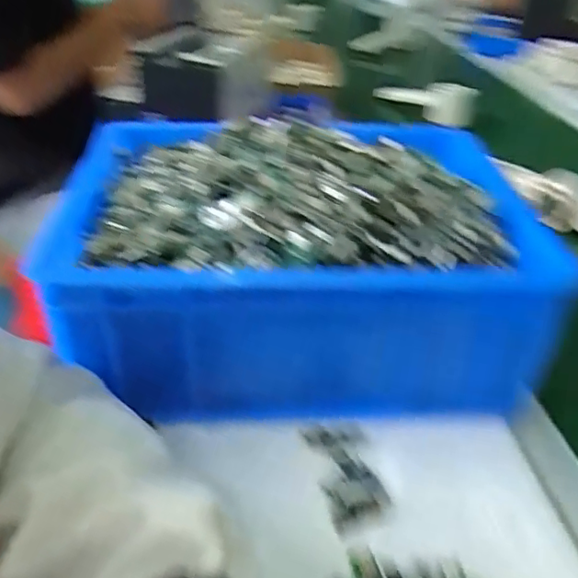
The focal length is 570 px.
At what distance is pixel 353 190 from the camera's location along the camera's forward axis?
14.57 inches

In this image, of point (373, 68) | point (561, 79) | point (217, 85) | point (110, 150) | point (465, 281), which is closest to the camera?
point (465, 281)

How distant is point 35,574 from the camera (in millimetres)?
256

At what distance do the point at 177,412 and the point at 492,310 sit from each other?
0.221 metres

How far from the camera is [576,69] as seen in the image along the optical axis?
3.594ft

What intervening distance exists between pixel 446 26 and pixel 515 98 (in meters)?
0.483

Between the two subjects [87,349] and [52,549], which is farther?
[87,349]

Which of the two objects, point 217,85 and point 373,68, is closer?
point 217,85

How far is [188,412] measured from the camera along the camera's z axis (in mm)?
401

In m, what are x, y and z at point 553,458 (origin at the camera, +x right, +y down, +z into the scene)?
(0.182, 0.117, 0.394)

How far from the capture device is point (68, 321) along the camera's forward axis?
35.0 cm

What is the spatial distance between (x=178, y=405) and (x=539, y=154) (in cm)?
87.7

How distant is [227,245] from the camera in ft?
1.186

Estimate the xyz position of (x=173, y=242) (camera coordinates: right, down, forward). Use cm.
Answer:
(-7.5, -3.0, 37.0)

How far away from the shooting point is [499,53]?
1.276m

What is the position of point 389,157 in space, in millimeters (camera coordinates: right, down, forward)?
(72, -94, 410)

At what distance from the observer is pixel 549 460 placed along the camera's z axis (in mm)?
391

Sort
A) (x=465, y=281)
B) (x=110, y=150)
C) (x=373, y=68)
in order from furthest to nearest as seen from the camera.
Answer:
(x=373, y=68) → (x=110, y=150) → (x=465, y=281)

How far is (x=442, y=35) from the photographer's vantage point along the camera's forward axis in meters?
1.418

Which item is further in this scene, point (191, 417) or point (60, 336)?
point (191, 417)

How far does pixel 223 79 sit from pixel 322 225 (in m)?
0.340

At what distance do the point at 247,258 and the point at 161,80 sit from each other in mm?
388
